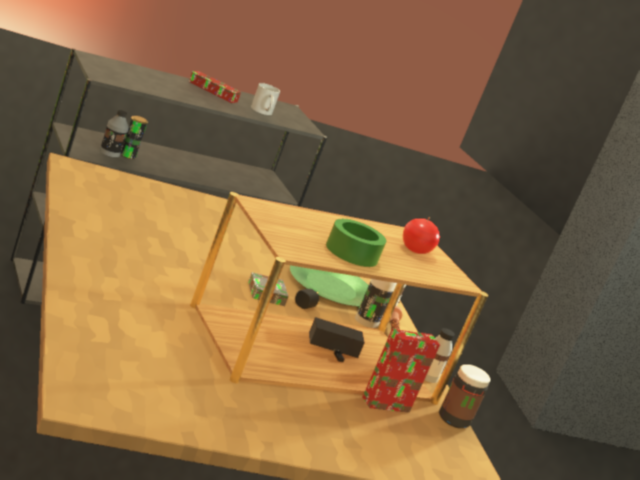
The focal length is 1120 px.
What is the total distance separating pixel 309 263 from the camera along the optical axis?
2037 mm

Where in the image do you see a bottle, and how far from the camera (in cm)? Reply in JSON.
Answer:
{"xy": [374, 303], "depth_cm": 251.4}

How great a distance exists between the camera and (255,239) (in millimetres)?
2772

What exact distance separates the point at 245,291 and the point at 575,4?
503.2cm

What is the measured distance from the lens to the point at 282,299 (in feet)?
8.090

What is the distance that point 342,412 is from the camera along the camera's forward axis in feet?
6.996

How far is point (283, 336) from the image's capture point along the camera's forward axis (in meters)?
2.318

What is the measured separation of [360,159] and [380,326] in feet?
13.651

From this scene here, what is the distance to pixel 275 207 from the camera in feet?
7.359

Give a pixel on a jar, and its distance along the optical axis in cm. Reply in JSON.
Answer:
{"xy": [464, 396], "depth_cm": 221.2}

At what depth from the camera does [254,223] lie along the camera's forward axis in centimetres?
212.5

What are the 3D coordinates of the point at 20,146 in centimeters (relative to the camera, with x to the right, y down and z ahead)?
(-130.1, -40.6, 488.0)

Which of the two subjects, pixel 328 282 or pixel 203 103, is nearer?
pixel 328 282

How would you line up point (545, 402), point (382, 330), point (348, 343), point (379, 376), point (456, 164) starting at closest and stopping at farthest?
point (379, 376) → point (348, 343) → point (382, 330) → point (545, 402) → point (456, 164)

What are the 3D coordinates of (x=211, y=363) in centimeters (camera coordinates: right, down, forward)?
(-20.5, 23.3, 212.2)

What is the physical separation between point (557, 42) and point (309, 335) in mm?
5107

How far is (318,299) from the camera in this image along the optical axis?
98.61 inches

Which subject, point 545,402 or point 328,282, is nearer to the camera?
point 328,282

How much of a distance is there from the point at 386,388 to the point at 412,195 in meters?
4.212
